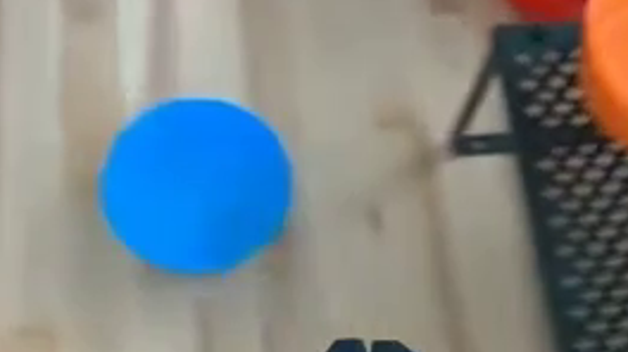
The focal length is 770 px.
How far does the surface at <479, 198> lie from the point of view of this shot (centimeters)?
Maybe 54.9 cm.
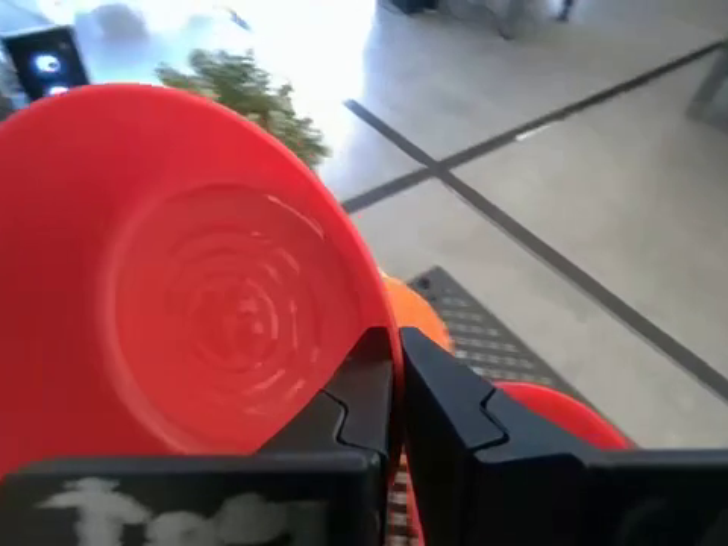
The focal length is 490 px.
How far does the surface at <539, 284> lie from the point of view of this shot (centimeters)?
Maybe 172.5 cm.
